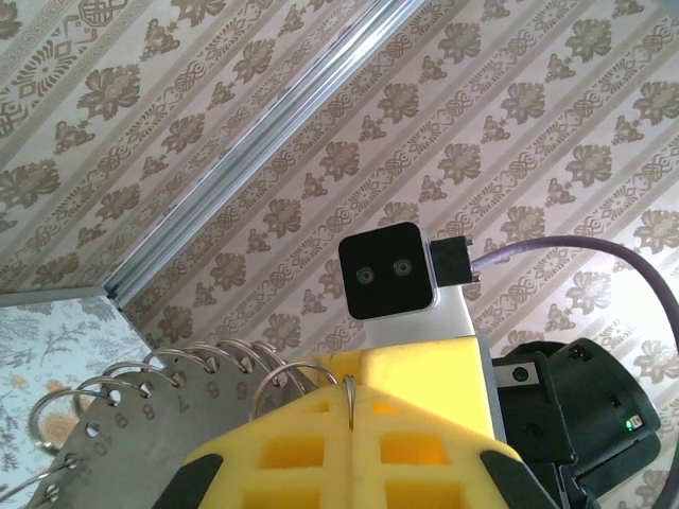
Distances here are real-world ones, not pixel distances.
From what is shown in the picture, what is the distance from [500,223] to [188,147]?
48.5 cm

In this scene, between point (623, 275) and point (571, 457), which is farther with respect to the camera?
point (623, 275)

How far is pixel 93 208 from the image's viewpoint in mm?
540

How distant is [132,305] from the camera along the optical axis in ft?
2.440

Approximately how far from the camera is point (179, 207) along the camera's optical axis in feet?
2.294

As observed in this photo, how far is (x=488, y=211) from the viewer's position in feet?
2.146

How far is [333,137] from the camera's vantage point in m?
0.692

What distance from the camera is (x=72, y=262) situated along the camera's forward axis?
59.9 cm

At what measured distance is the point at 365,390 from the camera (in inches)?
3.39

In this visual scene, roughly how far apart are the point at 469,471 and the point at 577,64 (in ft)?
2.460

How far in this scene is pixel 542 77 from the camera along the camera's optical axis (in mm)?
644

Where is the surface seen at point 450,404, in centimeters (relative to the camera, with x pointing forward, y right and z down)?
(10.2, 2.7, 3.7)

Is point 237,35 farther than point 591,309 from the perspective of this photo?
No

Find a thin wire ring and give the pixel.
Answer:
[291,365]

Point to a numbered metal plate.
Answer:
[117,424]

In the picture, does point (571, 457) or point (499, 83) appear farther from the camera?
point (499, 83)

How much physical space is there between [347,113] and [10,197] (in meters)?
0.475

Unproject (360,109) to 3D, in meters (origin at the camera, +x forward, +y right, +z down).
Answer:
(0.686, 0.028, -0.242)

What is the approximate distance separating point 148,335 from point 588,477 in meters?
0.709
